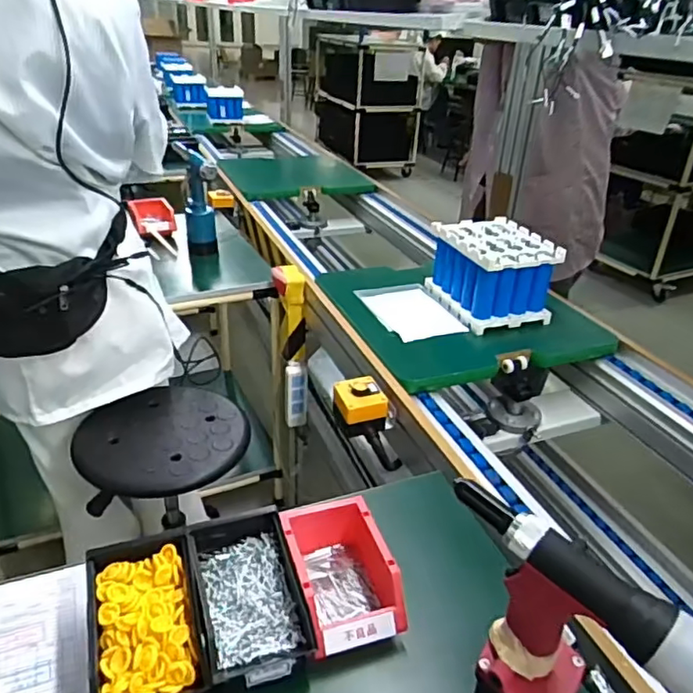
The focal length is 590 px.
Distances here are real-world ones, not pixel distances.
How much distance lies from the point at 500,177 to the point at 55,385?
3.702 ft

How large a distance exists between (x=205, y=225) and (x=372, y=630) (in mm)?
1191

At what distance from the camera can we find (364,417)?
971 millimetres

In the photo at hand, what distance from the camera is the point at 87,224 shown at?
1.01 meters

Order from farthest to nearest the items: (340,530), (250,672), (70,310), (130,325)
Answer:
(130,325) → (70,310) → (340,530) → (250,672)

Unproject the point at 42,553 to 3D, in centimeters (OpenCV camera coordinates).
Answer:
(-77.0, 52.4, 149.3)

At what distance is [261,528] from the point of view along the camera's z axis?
0.70 meters

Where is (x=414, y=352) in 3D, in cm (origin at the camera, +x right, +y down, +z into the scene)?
(13.2, 1.1, 114.7)

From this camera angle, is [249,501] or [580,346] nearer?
[580,346]

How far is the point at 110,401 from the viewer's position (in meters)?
1.13

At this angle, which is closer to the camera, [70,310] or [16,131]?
[16,131]

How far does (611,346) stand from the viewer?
3.671 ft

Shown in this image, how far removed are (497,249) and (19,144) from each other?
2.718ft

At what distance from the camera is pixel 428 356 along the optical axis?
1.14 m

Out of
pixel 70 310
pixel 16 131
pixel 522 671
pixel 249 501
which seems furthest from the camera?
pixel 249 501

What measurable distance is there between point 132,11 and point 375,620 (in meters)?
0.93

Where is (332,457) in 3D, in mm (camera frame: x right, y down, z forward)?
(-33, 263, 1400)

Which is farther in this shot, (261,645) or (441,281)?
(441,281)

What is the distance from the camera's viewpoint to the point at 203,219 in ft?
5.10

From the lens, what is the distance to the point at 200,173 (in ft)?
4.79

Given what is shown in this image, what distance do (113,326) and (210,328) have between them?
5.142 feet

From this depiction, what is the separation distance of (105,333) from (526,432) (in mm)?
792

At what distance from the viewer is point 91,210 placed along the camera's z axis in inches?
39.55
